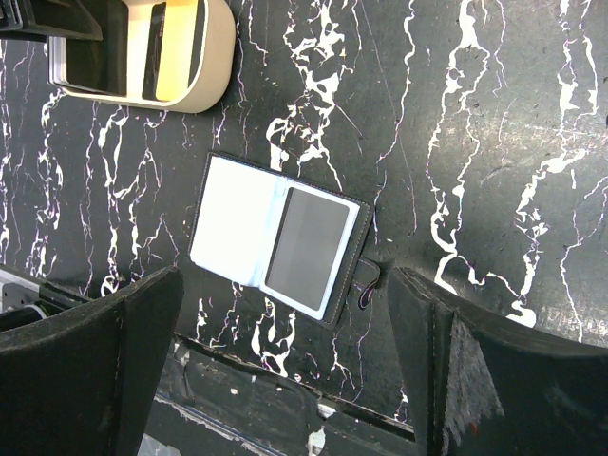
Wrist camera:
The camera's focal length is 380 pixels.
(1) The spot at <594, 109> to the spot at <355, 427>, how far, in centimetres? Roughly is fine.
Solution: 27cm.
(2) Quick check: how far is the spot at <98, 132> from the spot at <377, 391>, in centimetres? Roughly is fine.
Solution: 38cm.
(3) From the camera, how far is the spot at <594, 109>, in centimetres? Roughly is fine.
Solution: 21cm.
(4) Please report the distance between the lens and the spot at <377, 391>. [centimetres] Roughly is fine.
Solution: 28cm.
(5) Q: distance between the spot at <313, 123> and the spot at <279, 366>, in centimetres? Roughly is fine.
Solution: 20cm.
